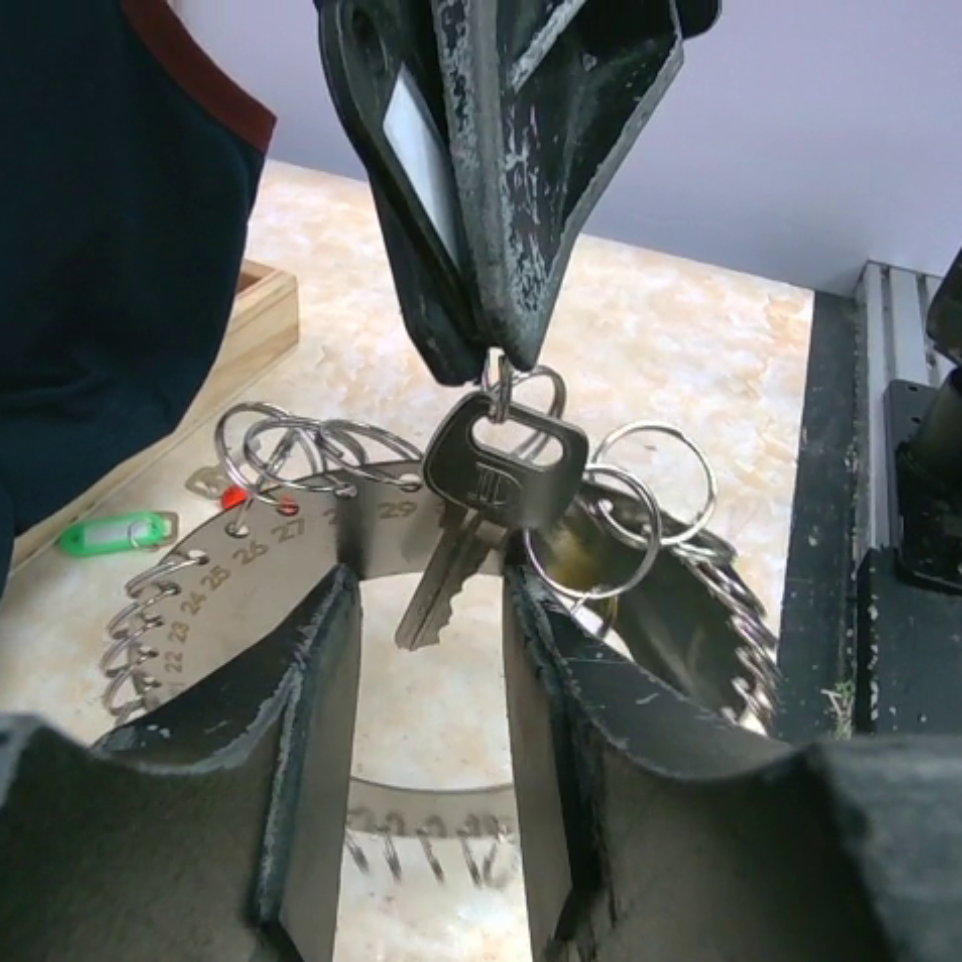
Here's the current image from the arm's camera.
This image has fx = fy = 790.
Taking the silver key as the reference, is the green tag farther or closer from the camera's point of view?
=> farther
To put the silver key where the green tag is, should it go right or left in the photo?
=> left
